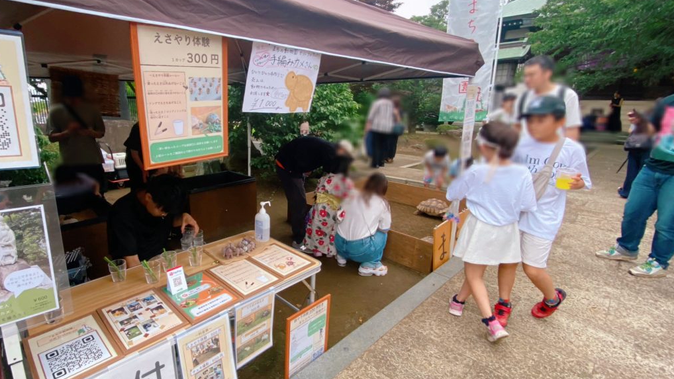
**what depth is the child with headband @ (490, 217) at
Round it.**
241 centimetres

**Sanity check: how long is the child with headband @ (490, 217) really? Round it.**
133 centimetres

